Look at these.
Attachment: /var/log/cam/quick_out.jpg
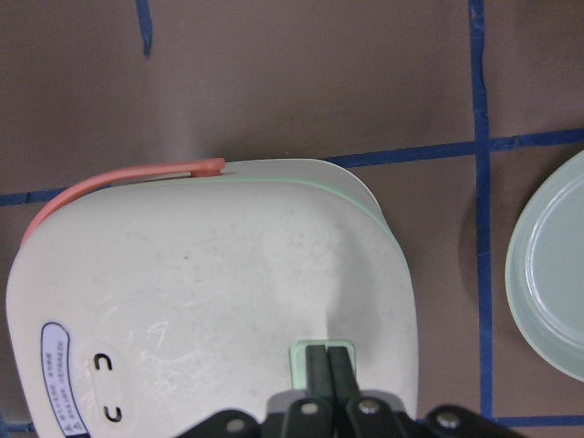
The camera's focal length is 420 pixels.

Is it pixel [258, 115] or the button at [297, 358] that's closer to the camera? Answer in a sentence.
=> It's the button at [297, 358].
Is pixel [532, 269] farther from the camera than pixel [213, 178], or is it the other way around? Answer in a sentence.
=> Pixel [532, 269] sits farther back.
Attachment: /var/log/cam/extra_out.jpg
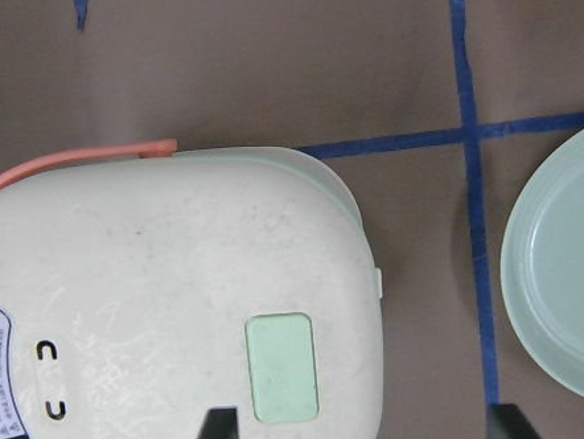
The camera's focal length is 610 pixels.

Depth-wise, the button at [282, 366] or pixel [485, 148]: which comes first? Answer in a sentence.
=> The button at [282, 366] is nearer.
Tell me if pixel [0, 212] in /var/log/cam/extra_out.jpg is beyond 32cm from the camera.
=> No
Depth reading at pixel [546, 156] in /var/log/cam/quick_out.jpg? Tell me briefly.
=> Looks like 31.0cm.
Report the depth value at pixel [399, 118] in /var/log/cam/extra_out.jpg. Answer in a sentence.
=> The camera is 40.2cm from pixel [399, 118] in /var/log/cam/extra_out.jpg.
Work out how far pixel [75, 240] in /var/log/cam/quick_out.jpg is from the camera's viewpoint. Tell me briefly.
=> Depth: 17.2cm.
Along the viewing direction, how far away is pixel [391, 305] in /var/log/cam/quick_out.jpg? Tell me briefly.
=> Roughly 16.6cm from the viewpoint.
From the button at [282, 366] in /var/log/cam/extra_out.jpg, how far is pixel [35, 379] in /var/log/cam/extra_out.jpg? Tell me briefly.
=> Close to 10.0cm.
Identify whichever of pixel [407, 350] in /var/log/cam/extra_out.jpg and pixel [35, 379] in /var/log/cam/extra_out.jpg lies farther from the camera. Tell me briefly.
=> Farther: pixel [407, 350] in /var/log/cam/extra_out.jpg
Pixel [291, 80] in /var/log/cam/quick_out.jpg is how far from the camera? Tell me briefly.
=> Roughly 32.2cm.
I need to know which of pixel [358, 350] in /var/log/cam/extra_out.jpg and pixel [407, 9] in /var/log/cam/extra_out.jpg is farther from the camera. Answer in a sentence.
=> Pixel [407, 9] in /var/log/cam/extra_out.jpg is the farther one.
